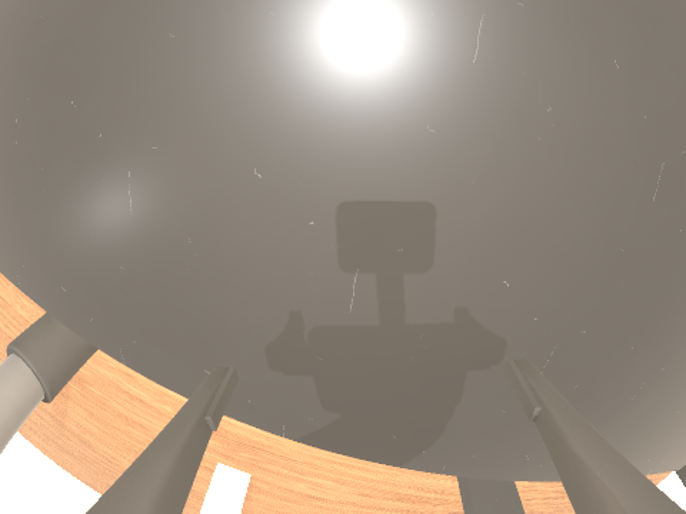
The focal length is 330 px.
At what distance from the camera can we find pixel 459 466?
25.3 cm

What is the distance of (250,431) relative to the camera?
1.382m

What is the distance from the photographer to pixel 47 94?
5.95 inches

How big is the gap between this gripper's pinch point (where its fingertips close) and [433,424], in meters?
0.174

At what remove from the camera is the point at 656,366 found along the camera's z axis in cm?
19.7

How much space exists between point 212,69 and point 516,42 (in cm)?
15.9

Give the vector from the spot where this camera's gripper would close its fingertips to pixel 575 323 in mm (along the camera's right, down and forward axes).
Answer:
(152, 10, 87)

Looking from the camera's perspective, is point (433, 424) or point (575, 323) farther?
point (433, 424)

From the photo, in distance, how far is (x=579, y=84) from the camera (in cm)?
12.8

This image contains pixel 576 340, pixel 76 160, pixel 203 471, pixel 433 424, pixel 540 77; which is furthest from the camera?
pixel 203 471

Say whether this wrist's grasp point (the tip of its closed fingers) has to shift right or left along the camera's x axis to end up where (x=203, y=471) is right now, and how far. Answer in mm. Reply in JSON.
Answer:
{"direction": "left", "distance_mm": 925}

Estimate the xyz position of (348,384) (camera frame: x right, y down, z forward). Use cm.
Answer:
(0.2, 8.9, 21.6)

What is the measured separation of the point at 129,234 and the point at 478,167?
0.216 m

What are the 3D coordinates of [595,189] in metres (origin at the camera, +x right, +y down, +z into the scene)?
(0.147, -0.041, 0.149)

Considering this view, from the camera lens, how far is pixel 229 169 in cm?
16.5

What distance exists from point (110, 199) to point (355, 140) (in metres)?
0.163

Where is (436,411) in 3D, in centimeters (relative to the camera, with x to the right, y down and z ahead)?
(6.9, 11.8, 22.2)

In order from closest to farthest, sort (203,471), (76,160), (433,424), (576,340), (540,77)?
(540,77) → (76,160) → (576,340) → (433,424) → (203,471)

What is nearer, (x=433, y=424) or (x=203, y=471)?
(x=433, y=424)

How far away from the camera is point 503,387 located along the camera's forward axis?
8.24 inches

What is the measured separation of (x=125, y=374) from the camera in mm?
1339

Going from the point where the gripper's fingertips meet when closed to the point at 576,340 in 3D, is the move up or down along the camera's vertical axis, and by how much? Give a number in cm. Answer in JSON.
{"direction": "down", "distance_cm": 2.5}

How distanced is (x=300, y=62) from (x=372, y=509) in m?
2.279

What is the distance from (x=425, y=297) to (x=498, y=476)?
0.813 feet

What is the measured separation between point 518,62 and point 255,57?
13.5 centimetres

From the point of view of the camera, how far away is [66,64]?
0.143 meters
